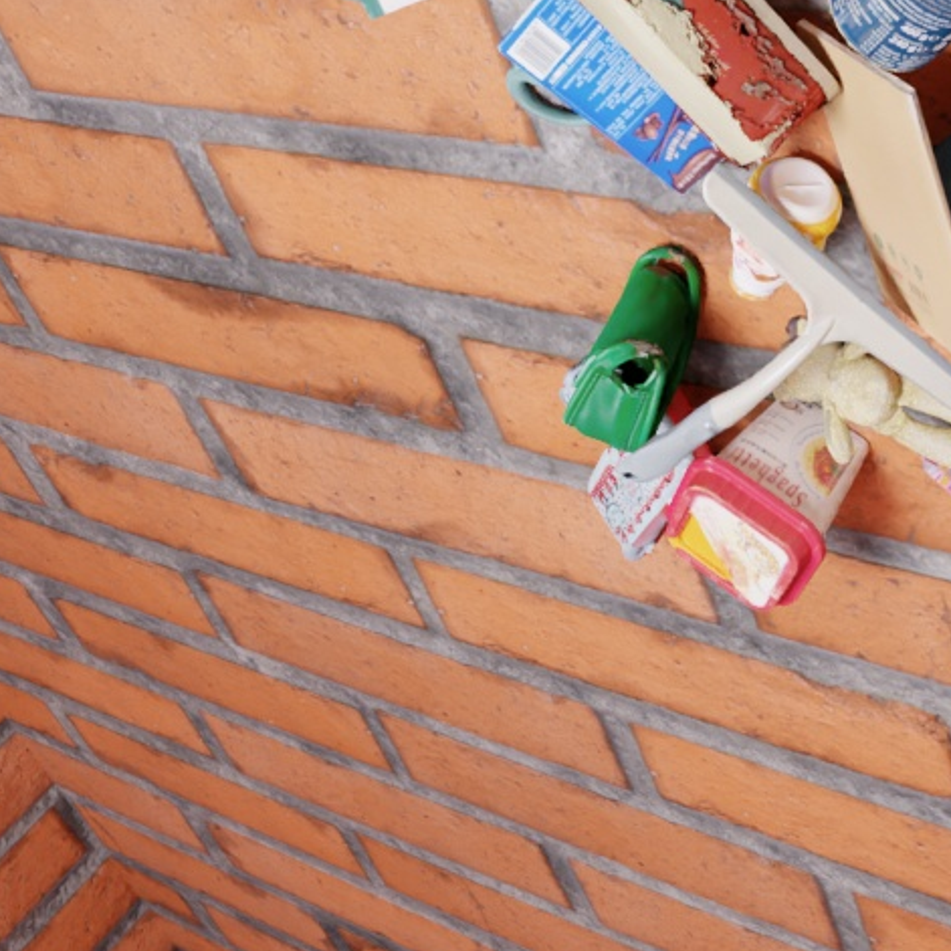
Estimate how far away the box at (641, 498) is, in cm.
146.1
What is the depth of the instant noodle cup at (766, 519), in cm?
134.8
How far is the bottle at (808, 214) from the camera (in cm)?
120.7
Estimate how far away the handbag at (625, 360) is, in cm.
132.0
